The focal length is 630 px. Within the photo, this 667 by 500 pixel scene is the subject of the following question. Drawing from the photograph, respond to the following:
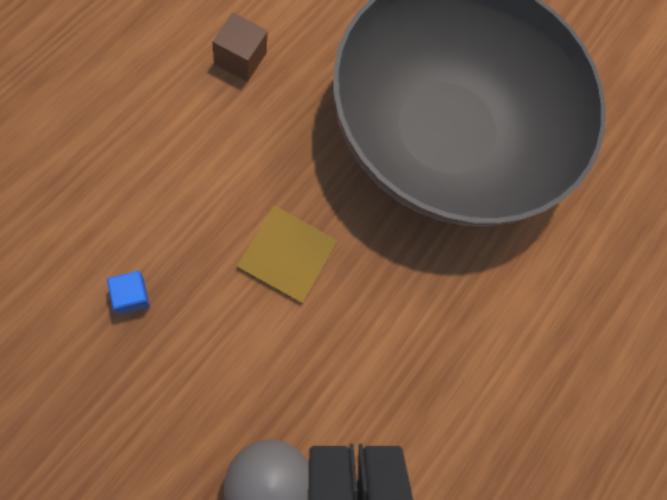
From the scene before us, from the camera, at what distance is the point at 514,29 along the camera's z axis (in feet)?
1.38

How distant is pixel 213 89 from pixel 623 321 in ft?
1.00

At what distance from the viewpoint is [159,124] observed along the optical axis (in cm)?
39.9

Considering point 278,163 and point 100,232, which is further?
point 278,163

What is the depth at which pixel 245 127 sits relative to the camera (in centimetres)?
40.7

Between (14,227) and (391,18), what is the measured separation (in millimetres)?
266

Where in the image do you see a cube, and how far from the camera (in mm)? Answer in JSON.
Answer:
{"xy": [128, 292], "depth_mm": 349}

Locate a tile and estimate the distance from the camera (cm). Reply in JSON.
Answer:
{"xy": [286, 254], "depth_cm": 38.2}

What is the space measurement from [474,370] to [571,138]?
0.16 metres

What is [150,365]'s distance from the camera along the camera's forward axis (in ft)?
1.17

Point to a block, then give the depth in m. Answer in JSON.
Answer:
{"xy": [239, 46], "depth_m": 0.394}

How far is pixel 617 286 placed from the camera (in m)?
0.41

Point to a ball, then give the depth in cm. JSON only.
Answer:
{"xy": [267, 472], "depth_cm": 30.8}

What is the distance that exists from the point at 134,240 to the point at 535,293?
0.25 meters

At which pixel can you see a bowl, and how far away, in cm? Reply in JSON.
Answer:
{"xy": [468, 106], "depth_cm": 42.9}

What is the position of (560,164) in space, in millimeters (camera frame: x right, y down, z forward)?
(143, -54, 399)

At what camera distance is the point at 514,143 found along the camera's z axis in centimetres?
42.4

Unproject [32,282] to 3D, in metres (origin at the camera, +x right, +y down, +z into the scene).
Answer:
(-0.174, 0.019, 0.361)

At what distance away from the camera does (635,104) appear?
45.3 centimetres

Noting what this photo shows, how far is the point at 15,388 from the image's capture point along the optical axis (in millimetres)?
345
